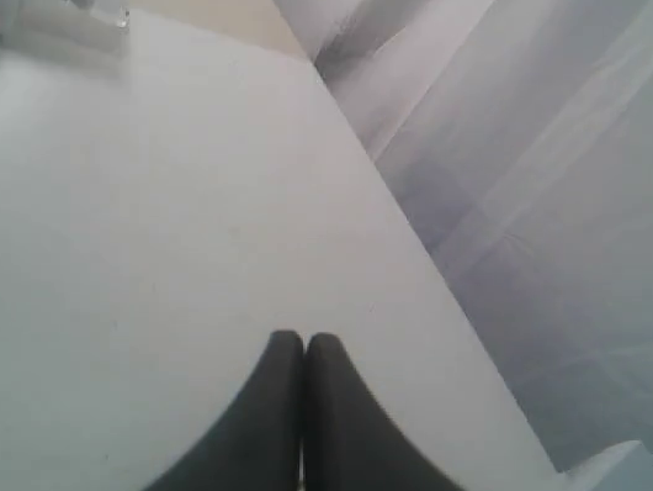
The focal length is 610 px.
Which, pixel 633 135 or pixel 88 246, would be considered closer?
pixel 88 246

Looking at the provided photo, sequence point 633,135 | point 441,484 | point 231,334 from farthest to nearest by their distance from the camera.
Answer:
point 633,135 > point 231,334 > point 441,484

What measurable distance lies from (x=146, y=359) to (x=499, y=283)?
0.51 metres

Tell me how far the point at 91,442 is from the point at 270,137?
49.7 cm

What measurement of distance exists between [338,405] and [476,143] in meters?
0.84

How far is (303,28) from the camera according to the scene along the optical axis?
125.7 cm

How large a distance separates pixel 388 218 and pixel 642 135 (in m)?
0.31

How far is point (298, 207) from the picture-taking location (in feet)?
2.33

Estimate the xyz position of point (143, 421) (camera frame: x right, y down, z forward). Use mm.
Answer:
(-124, 119, 417)

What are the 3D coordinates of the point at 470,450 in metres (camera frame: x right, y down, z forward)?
(0.130, 0.186, 0.572)

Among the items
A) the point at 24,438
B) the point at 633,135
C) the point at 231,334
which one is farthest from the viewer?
the point at 633,135

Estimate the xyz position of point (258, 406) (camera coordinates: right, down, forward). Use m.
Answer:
(-0.010, 0.023, 0.088)

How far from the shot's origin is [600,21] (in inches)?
29.35

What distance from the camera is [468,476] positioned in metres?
0.55

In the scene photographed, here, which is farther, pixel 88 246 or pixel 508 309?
pixel 508 309

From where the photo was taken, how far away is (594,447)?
700 millimetres

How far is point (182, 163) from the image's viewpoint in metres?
0.66

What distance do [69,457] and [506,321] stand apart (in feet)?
1.90

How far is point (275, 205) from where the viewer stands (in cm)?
68.9

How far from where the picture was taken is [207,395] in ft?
1.50

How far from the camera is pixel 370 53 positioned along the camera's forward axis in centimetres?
109.6

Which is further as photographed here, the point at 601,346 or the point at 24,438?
the point at 601,346

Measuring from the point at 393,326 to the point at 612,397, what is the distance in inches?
10.24
